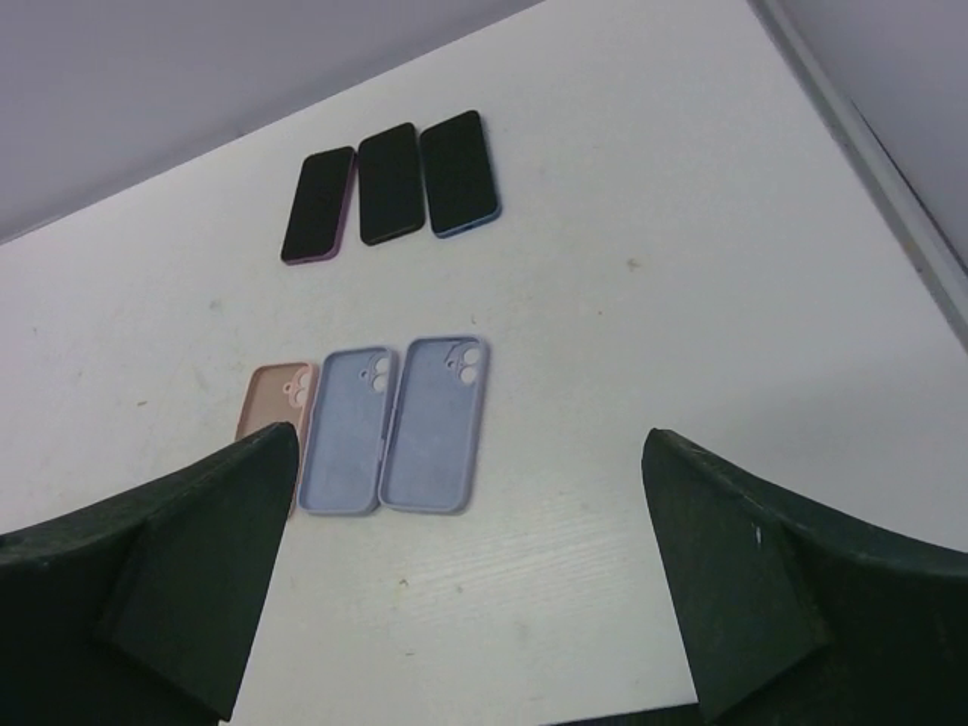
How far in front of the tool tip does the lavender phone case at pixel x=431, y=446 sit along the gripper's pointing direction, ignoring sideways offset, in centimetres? The lavender phone case at pixel x=431, y=446: 17.7 cm.
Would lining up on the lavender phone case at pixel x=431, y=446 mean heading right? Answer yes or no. No
